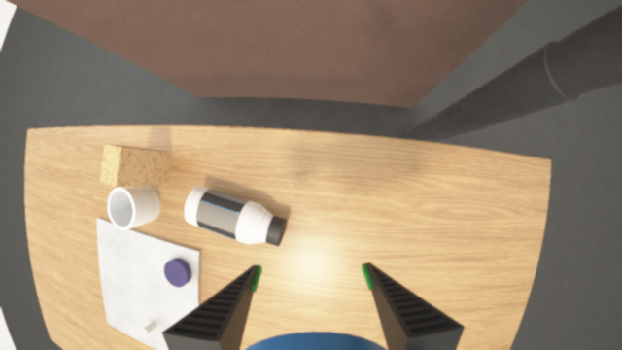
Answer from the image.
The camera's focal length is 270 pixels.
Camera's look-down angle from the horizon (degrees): 84
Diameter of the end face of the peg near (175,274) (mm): 37
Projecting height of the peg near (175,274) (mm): 12
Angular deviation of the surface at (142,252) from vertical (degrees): 90
